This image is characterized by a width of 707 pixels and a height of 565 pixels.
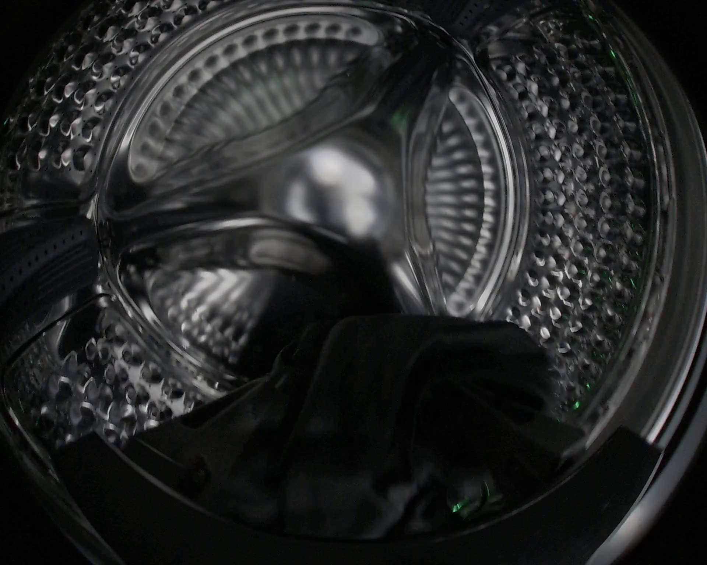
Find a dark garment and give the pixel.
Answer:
(383, 420)

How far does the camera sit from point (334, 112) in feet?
0.344

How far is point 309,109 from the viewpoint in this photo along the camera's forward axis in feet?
0.347
